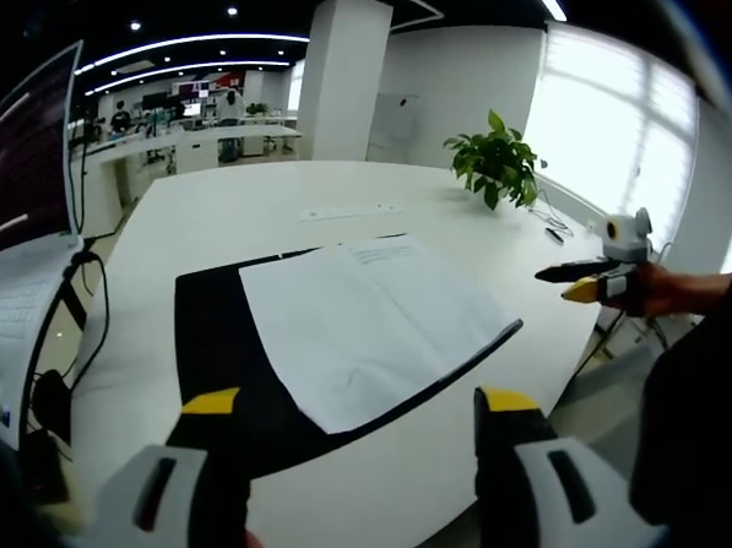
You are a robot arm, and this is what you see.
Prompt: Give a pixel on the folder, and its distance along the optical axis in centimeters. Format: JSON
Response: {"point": [216, 336], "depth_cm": 27.0}

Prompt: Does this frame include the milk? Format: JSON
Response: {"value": false}

